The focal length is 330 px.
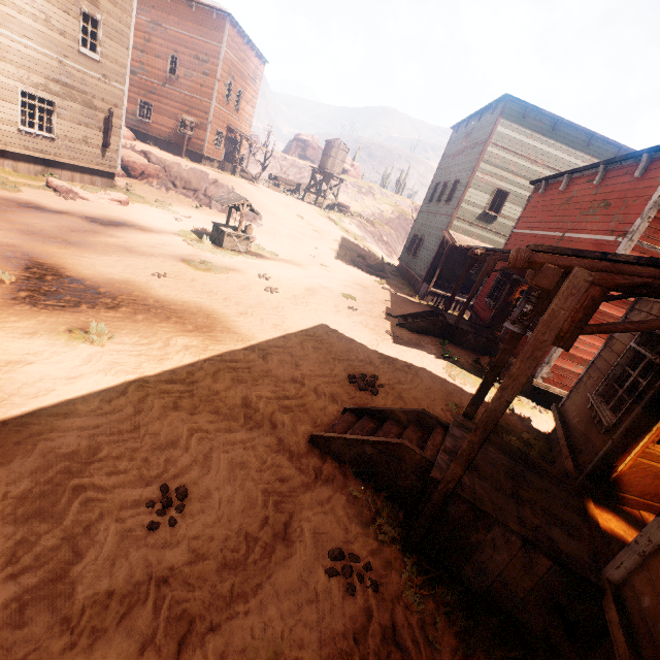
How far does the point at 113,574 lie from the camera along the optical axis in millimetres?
2889

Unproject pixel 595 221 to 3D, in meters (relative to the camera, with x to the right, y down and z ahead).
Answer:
(7.47, -3.06, 9.28)

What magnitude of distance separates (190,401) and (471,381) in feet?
24.0

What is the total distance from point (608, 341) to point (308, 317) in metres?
7.37

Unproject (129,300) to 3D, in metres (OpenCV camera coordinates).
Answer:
(-4.53, -0.66, 7.45)

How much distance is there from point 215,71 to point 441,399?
32.2 metres

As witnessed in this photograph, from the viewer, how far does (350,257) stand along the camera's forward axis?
81.4 feet

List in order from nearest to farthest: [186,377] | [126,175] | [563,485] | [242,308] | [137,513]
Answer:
[137,513]
[563,485]
[186,377]
[242,308]
[126,175]

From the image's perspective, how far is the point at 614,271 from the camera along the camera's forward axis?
2797 millimetres

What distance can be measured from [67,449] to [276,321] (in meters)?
5.86

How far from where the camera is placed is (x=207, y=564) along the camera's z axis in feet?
10.4

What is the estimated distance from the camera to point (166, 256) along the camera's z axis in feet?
35.9

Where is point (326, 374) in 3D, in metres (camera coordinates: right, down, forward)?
(-0.08, 1.01, 7.44)

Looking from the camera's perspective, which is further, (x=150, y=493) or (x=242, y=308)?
(x=242, y=308)

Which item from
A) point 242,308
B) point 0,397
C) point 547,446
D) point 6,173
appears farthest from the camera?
point 6,173

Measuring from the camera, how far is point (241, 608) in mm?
2961

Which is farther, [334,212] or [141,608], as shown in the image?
[334,212]

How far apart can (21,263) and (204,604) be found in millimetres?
8136

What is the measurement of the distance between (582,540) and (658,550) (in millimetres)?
805

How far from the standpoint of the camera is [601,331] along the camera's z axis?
2.81 meters

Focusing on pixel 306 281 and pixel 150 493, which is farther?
pixel 306 281

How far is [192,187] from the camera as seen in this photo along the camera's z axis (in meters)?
23.6

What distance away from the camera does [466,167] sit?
762 inches
